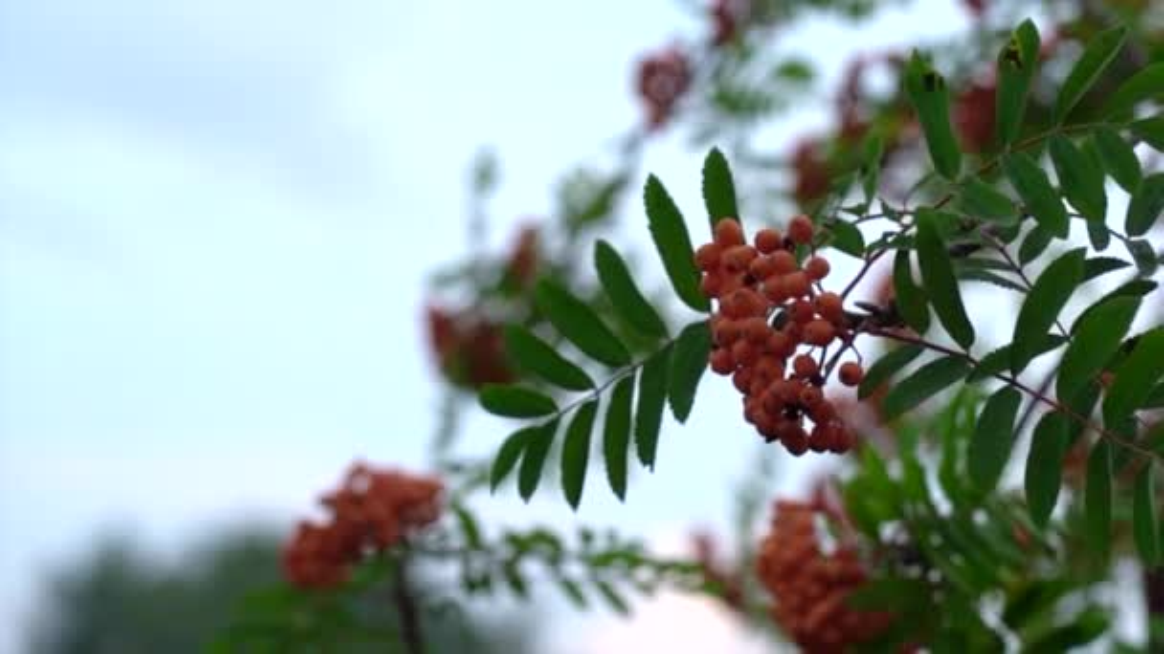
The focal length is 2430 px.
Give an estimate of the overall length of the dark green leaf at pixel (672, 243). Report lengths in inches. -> 1.9
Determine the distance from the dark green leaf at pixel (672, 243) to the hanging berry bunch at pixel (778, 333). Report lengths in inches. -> 3.9
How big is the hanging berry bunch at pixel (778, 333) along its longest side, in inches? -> 3.0
